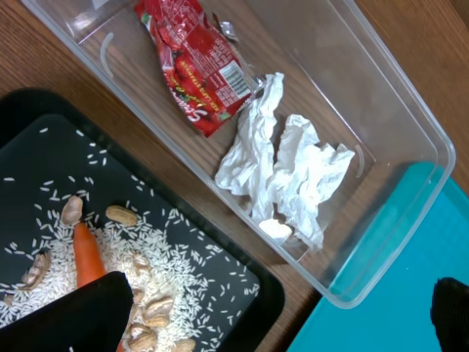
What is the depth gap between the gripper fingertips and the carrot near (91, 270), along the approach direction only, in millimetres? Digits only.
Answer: 115
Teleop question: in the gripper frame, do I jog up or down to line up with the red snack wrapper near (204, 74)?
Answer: up
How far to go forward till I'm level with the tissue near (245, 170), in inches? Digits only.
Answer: 7.8
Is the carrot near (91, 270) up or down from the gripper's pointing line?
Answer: down
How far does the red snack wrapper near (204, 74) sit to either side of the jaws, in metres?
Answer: left by 0.069
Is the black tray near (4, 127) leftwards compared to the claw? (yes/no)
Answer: Yes.
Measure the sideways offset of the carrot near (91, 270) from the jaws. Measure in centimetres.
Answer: left by 14.7
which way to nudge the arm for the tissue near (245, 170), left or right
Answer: left
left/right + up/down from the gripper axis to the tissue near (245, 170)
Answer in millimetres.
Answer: left by 34, down by 53
